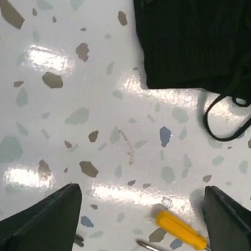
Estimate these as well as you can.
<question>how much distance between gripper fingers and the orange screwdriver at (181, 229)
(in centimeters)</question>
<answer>18 cm</answer>
